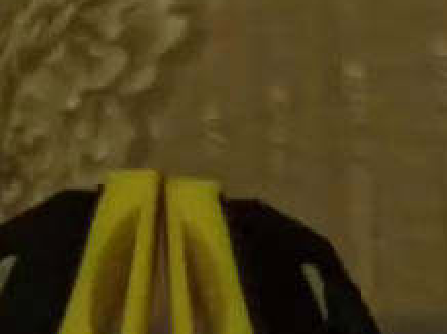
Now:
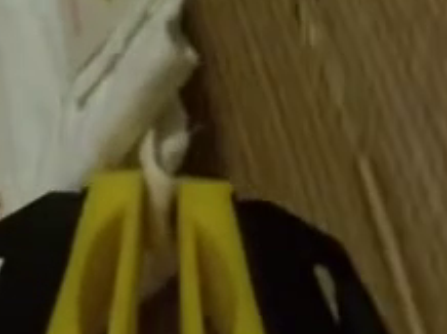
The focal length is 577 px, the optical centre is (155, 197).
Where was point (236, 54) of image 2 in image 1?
out of view
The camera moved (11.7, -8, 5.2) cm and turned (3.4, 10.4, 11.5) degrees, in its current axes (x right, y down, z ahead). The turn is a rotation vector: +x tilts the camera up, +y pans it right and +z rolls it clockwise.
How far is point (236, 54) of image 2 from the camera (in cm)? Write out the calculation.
In image 1: out of view, so can't triangulate
Depth by eye ≈ 28.7 cm
